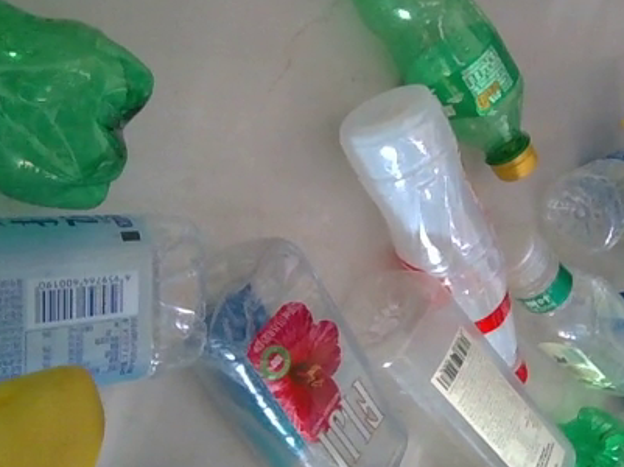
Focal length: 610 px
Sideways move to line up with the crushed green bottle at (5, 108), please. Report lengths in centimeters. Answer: Left by 11.4 centimeters.
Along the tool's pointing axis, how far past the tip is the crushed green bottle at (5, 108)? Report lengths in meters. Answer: About 0.095 meters.
